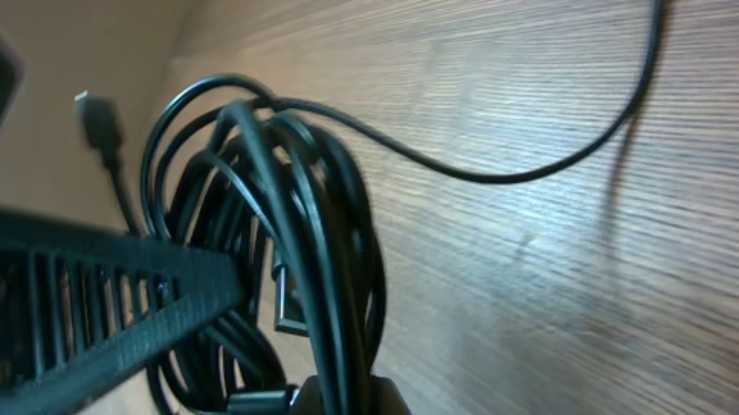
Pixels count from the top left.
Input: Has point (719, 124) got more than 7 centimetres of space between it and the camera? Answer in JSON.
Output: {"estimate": true}
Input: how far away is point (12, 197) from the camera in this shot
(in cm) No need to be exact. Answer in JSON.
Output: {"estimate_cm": 69}
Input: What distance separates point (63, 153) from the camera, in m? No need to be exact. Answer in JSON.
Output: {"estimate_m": 0.71}
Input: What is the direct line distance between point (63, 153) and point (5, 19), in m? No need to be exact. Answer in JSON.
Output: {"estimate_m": 0.19}
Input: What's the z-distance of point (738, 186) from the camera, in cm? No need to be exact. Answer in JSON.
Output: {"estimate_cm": 15}
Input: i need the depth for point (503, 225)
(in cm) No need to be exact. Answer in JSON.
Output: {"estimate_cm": 21}
